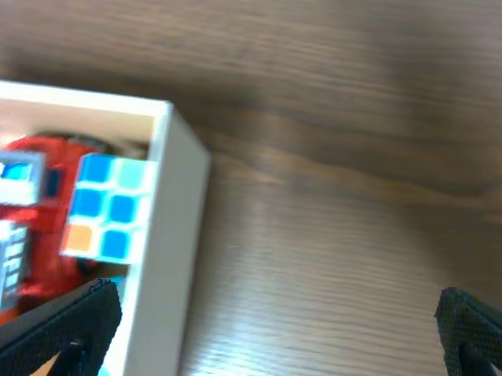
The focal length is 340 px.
Give the straight-line distance between the box at (2, 110) and the tool tip. (Unit: cm) Digits only.
Answer: 18.5
